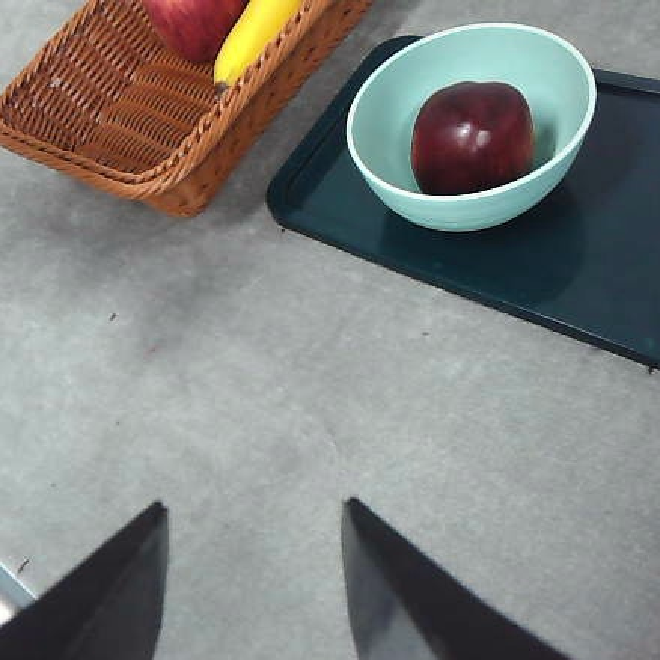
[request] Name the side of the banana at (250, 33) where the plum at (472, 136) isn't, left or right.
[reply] Left
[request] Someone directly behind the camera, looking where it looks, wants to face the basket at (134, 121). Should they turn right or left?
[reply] Left
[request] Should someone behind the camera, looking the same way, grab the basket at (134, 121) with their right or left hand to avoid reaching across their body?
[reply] Left
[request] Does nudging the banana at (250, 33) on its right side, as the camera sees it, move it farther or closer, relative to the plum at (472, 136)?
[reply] Farther
